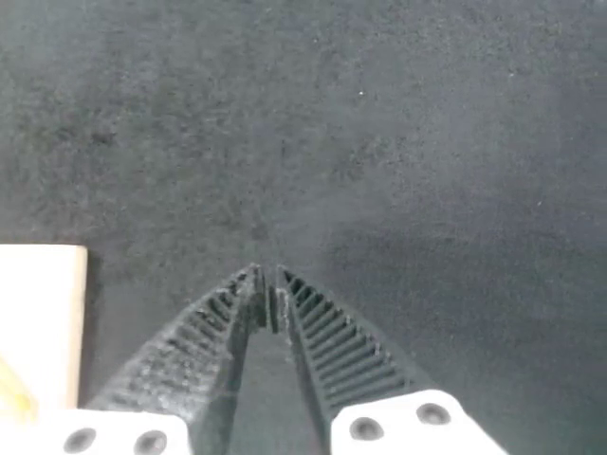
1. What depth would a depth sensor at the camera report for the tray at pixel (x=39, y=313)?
15.9 centimeters
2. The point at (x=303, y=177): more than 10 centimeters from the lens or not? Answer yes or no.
yes
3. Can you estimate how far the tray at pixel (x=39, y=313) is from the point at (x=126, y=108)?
8.4 centimeters
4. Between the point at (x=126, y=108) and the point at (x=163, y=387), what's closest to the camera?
the point at (x=163, y=387)
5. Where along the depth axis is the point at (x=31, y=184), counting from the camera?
17.0 centimeters
